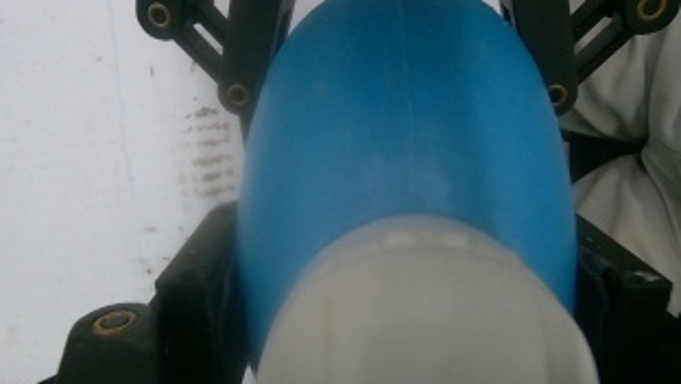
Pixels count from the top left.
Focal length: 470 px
<question>Distance of the white cap at (424,365) from the lens? Answer in inches.</question>
<answer>Around 2.0 in.</answer>
<question>Which is further into the scene, the point at (507,180) or the point at (590,232)?</question>
<answer>The point at (590,232).</answer>
<question>Straight-line distance, the white cap at (424,365) to the point at (533,310)? Answer in inches.</question>
<answer>Around 0.6 in.</answer>
